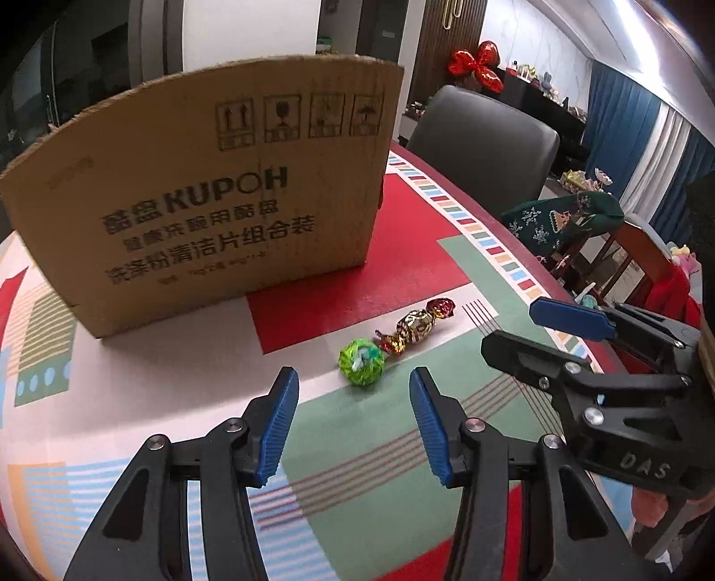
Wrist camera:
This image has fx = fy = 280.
Checking pixel 372,195 against pixel 259,493, the farther from the camera turns out to be pixel 372,195.
Of pixel 197,445 and pixel 336,128, the shallower in depth is pixel 197,445.
The z-distance from the camera to pixel 447,518 is 0.111 m.
